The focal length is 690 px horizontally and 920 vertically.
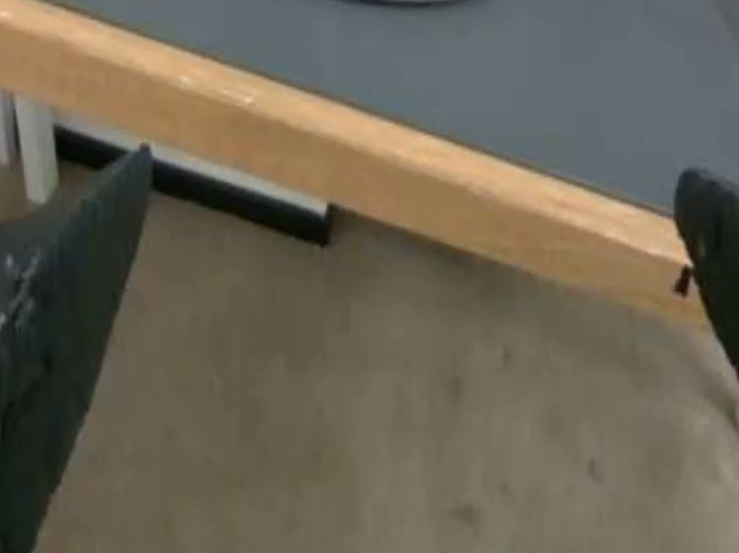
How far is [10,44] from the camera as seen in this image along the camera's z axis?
213 millimetres

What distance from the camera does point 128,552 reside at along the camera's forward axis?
2.855ft

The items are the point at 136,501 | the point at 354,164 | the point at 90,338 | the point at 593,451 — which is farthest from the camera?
the point at 593,451

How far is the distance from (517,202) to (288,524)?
76.7 cm

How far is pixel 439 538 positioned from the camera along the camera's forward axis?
96.9cm

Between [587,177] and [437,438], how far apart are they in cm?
83.9

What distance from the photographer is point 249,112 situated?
0.218 meters

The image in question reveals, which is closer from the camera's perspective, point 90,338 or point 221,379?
point 90,338

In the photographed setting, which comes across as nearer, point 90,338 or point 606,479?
point 90,338

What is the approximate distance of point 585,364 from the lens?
3.963ft

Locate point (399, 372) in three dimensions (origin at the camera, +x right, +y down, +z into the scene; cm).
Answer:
(4.7, 11.2, 109.8)

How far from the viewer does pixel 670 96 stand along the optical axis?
277 millimetres

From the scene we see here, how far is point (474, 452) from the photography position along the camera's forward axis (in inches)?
41.40

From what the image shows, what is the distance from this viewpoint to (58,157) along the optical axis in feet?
3.776

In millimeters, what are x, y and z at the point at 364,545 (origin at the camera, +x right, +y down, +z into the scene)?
(-7, 267, 942)

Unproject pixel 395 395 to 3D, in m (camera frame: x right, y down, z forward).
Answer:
(0.040, 0.135, 1.073)

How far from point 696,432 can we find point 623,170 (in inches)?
42.65

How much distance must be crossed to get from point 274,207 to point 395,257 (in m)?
0.225

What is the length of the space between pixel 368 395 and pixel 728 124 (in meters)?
0.820

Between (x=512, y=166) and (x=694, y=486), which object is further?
(x=694, y=486)

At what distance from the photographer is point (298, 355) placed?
3.512ft

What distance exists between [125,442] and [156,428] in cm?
4.2

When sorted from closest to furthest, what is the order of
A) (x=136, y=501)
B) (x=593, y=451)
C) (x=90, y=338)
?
(x=90, y=338) < (x=136, y=501) < (x=593, y=451)
